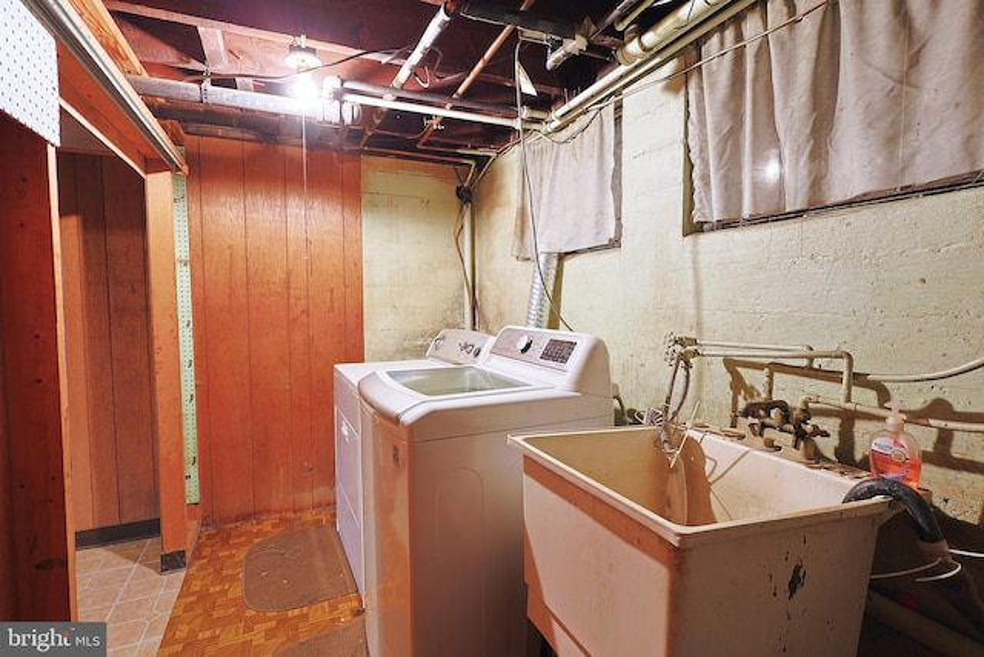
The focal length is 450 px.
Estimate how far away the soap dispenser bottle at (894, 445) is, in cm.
92.1
